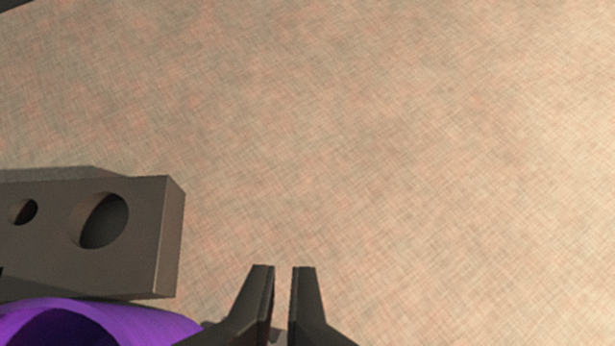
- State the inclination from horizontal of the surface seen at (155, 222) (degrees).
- 0°.
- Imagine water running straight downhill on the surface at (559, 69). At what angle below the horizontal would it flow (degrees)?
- 0°.
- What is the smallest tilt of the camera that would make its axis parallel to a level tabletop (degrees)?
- 65°.
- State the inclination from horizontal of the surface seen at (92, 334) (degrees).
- 90°.
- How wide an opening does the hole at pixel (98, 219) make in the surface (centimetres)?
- 3 cm.
